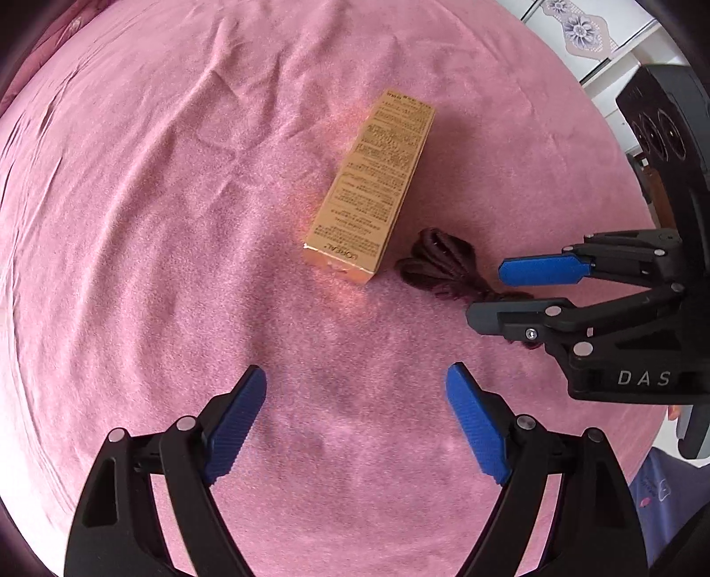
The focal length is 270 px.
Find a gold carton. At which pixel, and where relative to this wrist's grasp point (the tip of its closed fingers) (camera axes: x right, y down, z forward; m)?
[370,186], offset (0.008, -0.090, -0.002)

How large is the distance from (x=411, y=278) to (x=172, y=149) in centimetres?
19.3

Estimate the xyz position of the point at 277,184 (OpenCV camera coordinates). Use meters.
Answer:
(-0.049, -0.069, 0.155)

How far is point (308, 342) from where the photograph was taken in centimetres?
14.7

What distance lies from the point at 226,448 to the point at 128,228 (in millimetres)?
162

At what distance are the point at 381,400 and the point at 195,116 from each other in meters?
0.244

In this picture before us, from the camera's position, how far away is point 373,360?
0.499ft

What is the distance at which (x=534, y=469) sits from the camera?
1.93 inches

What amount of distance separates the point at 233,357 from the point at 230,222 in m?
0.080

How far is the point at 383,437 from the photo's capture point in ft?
0.483

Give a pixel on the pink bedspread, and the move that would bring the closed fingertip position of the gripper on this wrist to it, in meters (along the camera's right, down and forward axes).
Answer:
[155, 222], offset (-0.131, -0.083, 0.008)

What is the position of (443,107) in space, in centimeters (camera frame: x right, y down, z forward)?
(7.5, -16.2, 18.3)

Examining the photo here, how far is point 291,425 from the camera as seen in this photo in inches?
5.49

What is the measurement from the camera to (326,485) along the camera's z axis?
0.138m

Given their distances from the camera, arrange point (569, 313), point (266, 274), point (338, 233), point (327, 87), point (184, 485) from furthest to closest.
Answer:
point (327, 87)
point (266, 274)
point (338, 233)
point (569, 313)
point (184, 485)

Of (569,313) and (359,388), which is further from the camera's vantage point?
(359,388)

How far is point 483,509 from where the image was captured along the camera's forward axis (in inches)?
6.05

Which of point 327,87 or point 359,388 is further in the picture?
point 327,87

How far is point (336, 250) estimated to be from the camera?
123mm
